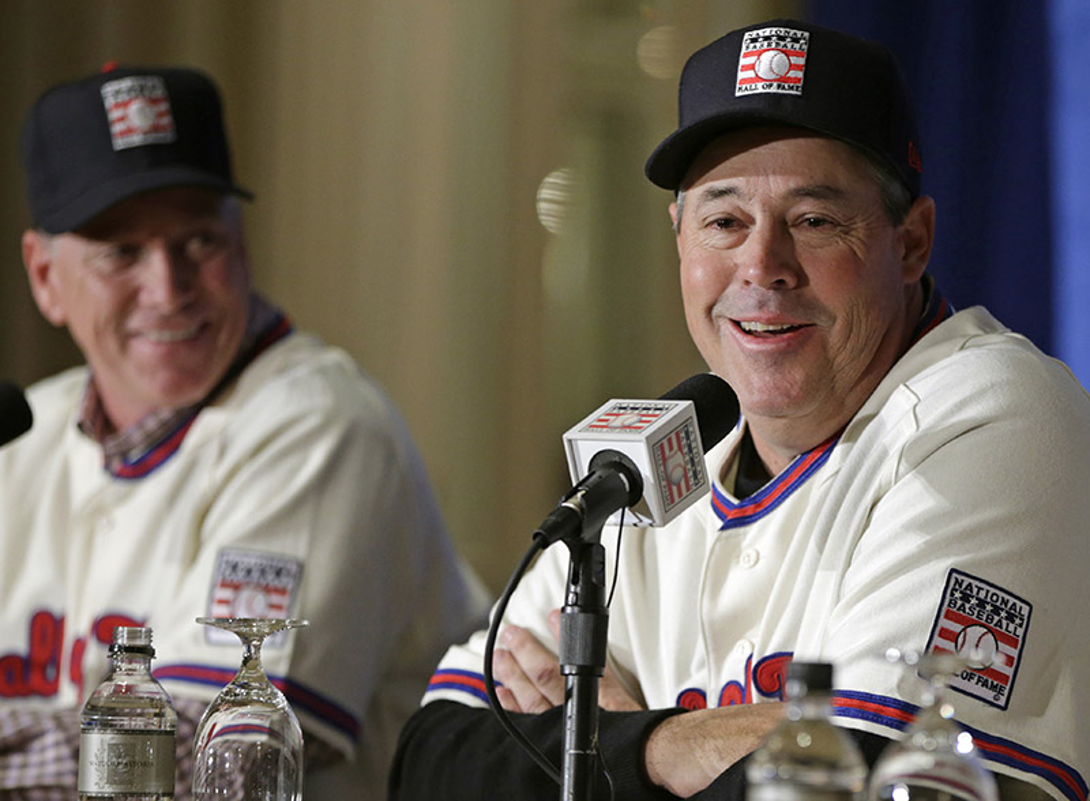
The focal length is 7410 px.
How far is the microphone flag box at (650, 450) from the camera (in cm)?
563.4
